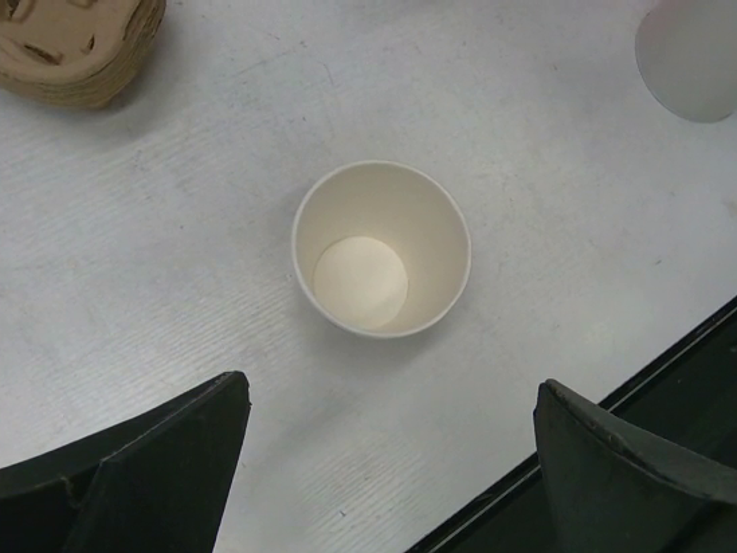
Q1. How far ahead along the tool axis is the cup from the TCP?
A1. 178 mm

Q2. The cup sits on which side of the fingers, left or right?
A2. Left

